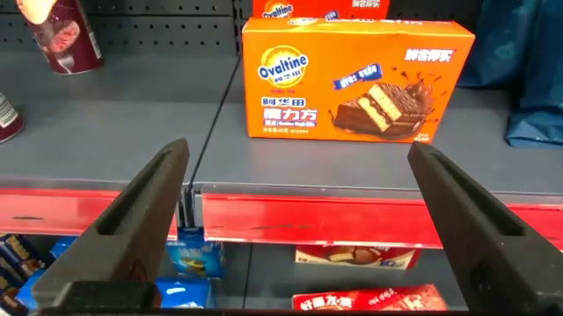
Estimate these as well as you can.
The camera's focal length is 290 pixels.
Measured in 3D, the distance from the surface at (336, 125) to the surface at (542, 151) is 20.1 cm.
Of the surface at (224, 27) and the surface at (252, 300), the more remote from the camera is the surface at (252, 300).
Comparing the surface at (336, 125) and the surface at (40, 92), the smaller distance from the camera belongs to the surface at (336, 125).
The camera sees the surface at (121, 183) at a depth of 23.8 cm.
Checking the surface at (394, 185) against the surface at (542, 151), the one with less depth is the surface at (394, 185).
